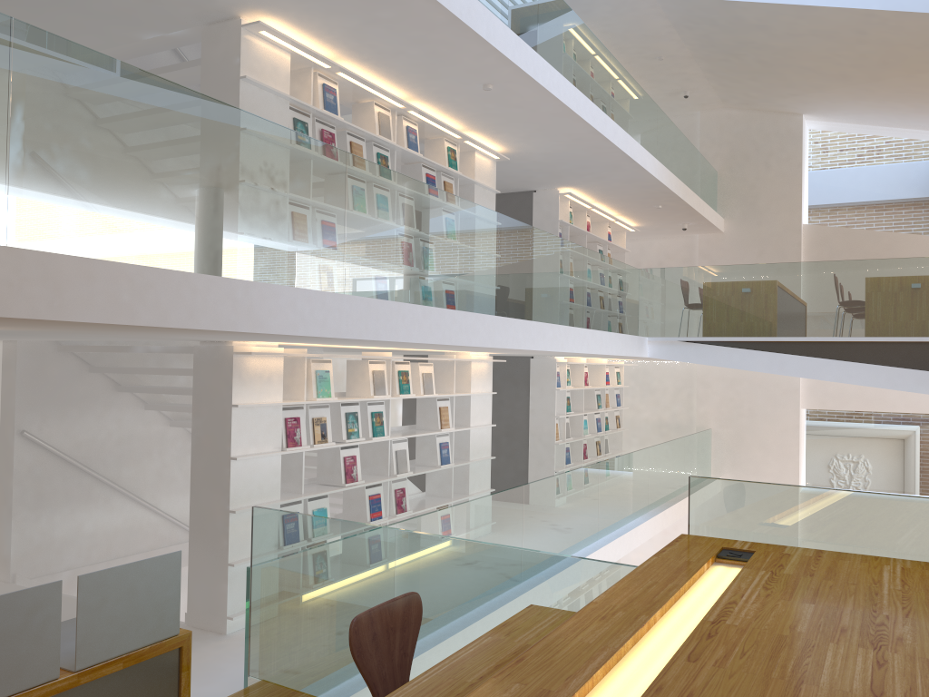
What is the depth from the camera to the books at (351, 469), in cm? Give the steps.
Edges: (350, 455), (352, 483)
True size across the view ~ 21.2 cm
Apparent size = sqrt((352 - 350)**2 + (483 - 455)**2) = 28 px
Focal length ~ 800 px
Depth = focal length * true size / apparent size = 800 * 21.2 / 28 = 605.7 cm
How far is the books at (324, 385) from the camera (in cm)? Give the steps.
Edges: (322, 369), (324, 398)
True size across the view ~ 20.7 cm
Apparent size = sqrt((324 - 322)**2 + (398 - 369)**2) = 29 px
Depth = focal length * true size / apparent size = 800 * 20.7 / 29 = 571.0 cm
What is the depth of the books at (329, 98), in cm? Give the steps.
Edges: (329, 85), (331, 113)
True size across the view ~ 20.5 cm
Apparent size = sqrt((331 - 329)**2 + (113 - 85)**2) = 28 px
Depth = focal length * true size / apparent size = 800 * 20.5 / 28 = 585.7 cm
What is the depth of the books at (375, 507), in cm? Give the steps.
Edges: (374, 494), (376, 520)
True size across the view ~ 21.0 cm
Apparent size = sqrt((376 - 374)**2 + (520 - 494)**2) = 26 px
Depth = focal length * true size / apparent size = 800 * 21.0 / 26 = 646.2 cm
